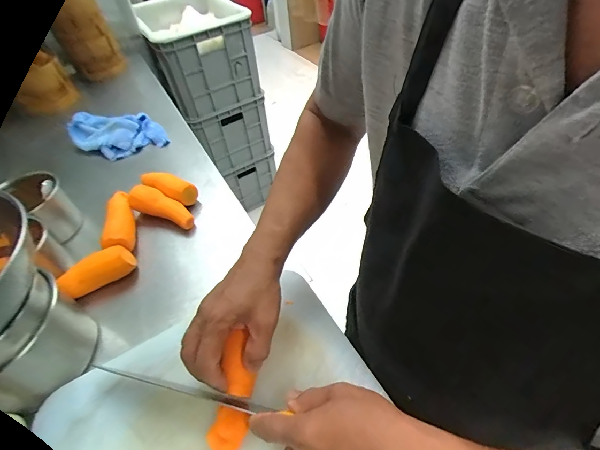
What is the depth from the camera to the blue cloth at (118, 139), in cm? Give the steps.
Opposite edges: (69, 136), (169, 138)
Physical size parallel to the image plane: about 22.2 cm
Size in pixels = sqrt((169 - 69)^2 + (138 - 136)^2) = 100 px
Focal length: about 320 px
Depth = focal length * physical size / size in pixels = 320 * 22.2 / 100 = 71.0 cm
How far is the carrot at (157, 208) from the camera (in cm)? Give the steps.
Opposite edges: (128, 192), (194, 218)
Physical size parallel to the image plane: about 12.3 cm
Size in pixels = sqrt((194 - 128)^2 + (218 - 192)^2) = 71 px
Depth = focal length * physical size / size in pixels = 320 * 12.3 / 71 = 55.4 cm
